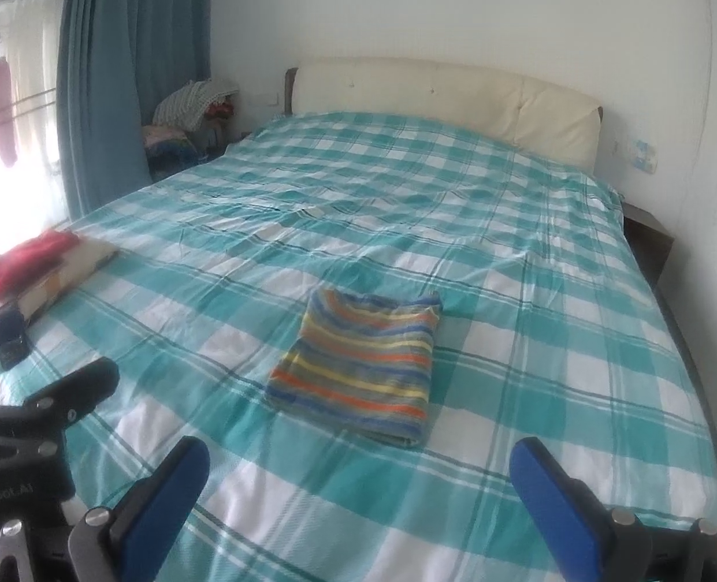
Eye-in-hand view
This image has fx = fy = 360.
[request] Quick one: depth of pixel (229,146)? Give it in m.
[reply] 1.87 m
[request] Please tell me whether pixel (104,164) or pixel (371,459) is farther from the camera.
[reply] Pixel (104,164)
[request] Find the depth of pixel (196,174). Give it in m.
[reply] 1.38 m
